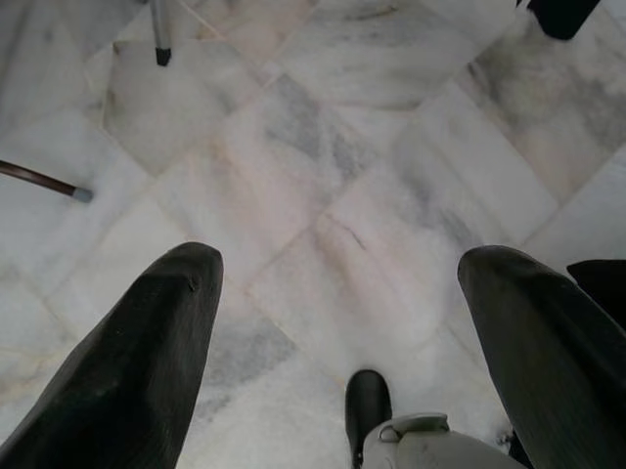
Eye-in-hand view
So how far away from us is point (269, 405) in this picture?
Around 64.2 cm.
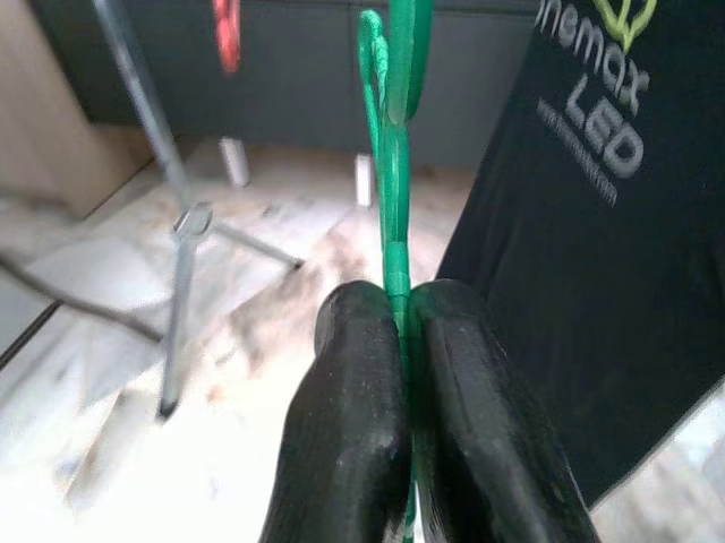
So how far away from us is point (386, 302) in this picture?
Around 8.6 cm.
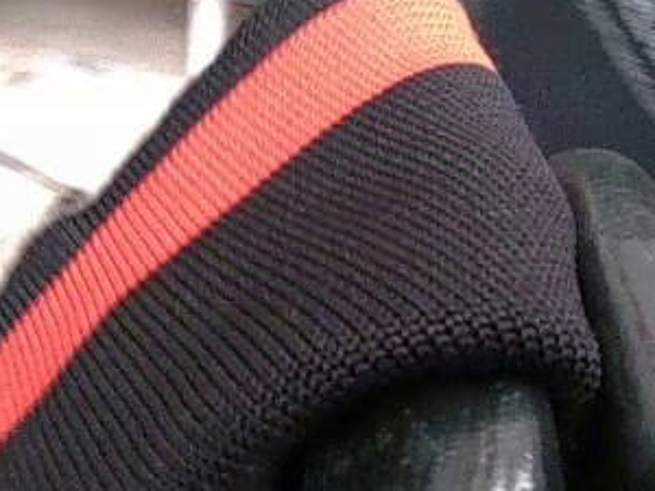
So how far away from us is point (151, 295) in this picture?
Around 7.4 cm.
